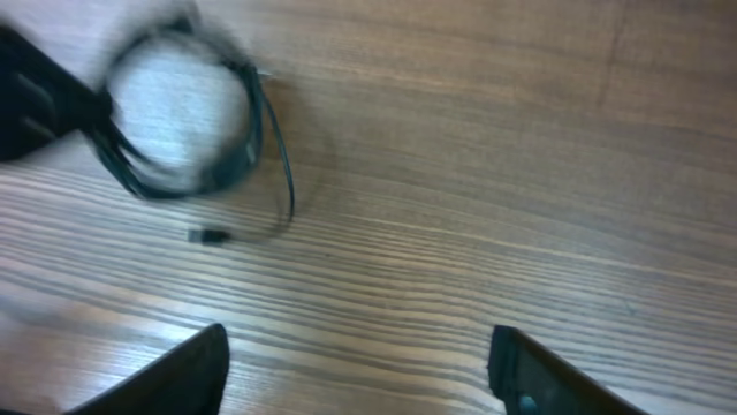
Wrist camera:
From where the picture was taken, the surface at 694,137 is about 31.2 cm away.
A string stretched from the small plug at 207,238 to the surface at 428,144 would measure 21.6 cm.
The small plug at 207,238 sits 33.9 cm from the camera.
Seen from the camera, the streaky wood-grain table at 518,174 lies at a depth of 32.2 cm.
